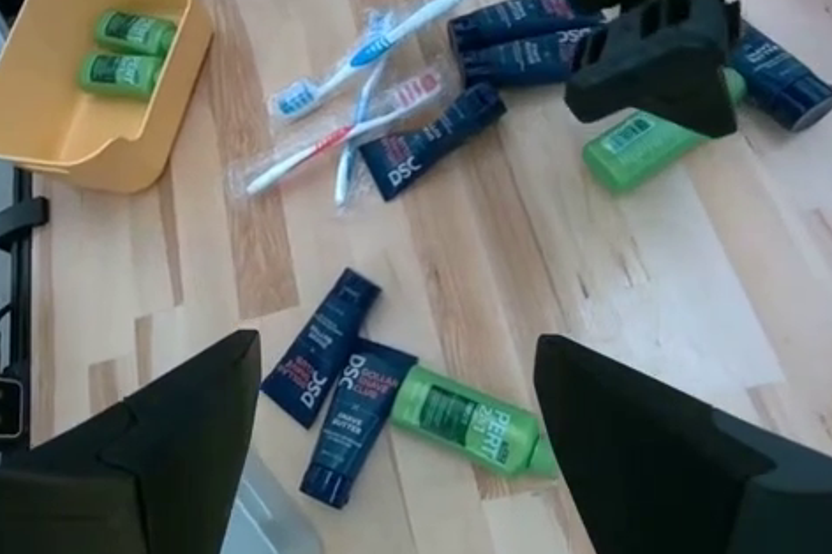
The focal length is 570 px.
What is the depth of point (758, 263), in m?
0.33
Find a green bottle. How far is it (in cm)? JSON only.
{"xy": [482, 426], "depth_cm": 31.7}
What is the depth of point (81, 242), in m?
0.48
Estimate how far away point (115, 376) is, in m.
0.43
